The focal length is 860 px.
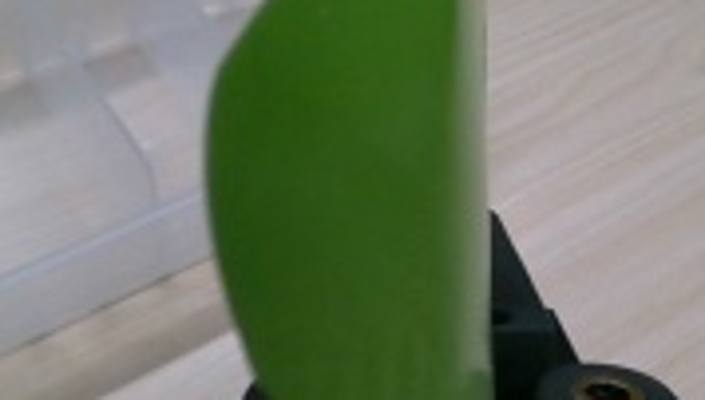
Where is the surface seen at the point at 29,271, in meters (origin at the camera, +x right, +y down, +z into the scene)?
(-0.097, 0.022, 0.255)

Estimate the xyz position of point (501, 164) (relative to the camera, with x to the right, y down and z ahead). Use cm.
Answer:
(6.5, -1.5, 37.8)

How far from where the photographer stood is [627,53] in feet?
1.44

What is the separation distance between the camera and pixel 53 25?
0.37 meters

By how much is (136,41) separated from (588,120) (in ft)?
0.69

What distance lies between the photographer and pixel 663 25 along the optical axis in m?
0.46

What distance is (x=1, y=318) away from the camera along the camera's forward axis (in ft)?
0.88

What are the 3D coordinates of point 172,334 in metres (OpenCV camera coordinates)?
(-0.064, 0.048, 0.304)

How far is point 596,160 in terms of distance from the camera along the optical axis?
1.266 ft

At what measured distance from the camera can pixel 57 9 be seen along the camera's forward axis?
0.37m

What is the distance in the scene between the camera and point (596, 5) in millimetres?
462

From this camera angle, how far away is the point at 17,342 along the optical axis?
0.938 feet

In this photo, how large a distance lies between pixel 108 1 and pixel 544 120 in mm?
201

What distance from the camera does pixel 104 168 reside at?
0.35 m

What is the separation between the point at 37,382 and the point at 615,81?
29.8cm
